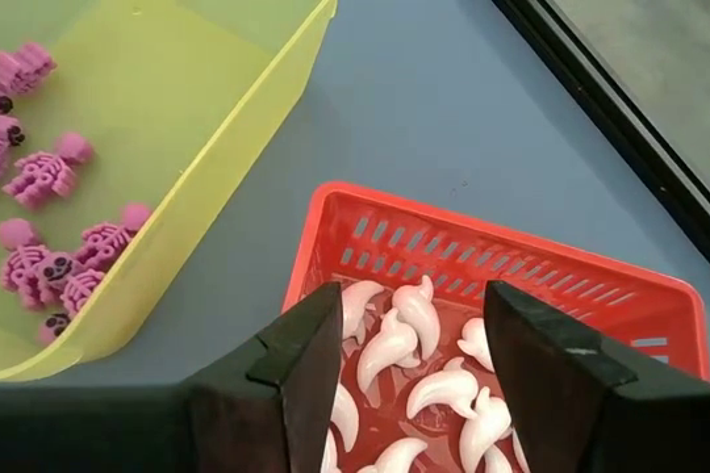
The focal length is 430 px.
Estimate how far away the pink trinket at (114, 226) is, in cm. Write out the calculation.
True span: about 2.8 cm
Opposite edges: (84, 264), (133, 204)
Span in pixels = sqrt((133 - 84)^2 + (264 - 204)^2) = 77 px
Depth = focal length * true span / span in pixels = 430 * 2.8 / 77 = 15.6 cm
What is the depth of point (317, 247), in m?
0.15
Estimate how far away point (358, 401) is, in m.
0.17
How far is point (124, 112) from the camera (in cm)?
19.3
